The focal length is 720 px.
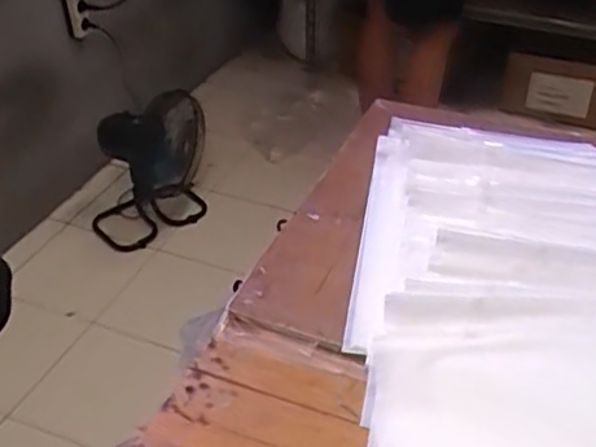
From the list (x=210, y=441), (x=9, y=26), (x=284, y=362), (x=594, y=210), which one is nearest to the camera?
(x=210, y=441)

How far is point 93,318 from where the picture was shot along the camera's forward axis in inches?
68.98

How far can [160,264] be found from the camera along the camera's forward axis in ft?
6.026

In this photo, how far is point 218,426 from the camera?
62.9 centimetres

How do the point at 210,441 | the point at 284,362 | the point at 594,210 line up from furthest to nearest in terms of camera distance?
the point at 594,210
the point at 284,362
the point at 210,441

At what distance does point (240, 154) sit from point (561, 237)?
1435 millimetres

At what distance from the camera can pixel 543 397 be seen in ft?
2.035

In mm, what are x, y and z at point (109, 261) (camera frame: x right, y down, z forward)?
(-472, 95, 1858)

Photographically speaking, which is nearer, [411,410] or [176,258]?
[411,410]

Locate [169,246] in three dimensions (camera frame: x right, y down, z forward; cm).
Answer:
(-32.4, 5.9, 185.5)

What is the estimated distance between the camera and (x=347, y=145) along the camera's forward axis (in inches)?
36.51

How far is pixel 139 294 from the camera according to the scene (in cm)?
180.4

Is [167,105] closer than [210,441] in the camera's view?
No

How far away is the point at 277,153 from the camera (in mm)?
2066

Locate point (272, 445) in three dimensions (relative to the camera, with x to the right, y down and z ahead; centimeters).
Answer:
(-2.1, 18.7, 61.2)

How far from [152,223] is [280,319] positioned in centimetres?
122.4

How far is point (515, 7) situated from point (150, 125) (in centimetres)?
95.8

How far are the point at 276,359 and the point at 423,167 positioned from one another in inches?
12.27

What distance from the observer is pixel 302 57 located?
233.2 cm

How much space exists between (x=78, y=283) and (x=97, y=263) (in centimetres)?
6.9

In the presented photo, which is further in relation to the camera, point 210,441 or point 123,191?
point 123,191

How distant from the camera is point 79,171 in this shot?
1863 mm

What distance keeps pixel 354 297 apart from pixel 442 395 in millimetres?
128
